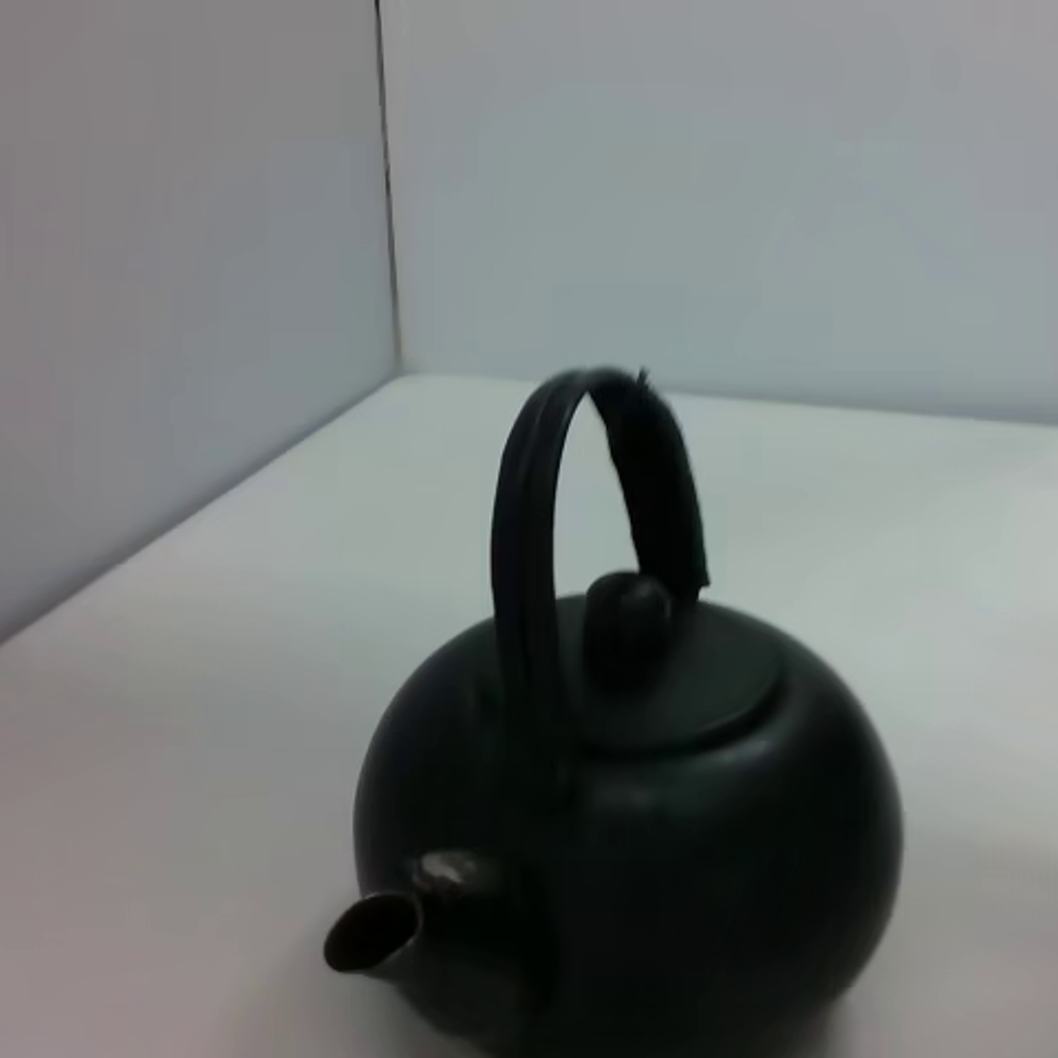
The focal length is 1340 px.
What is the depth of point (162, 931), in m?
0.374
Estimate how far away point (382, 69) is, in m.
0.759
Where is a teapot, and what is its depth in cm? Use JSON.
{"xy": [662, 838], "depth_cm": 28.4}
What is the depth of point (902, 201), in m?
0.705
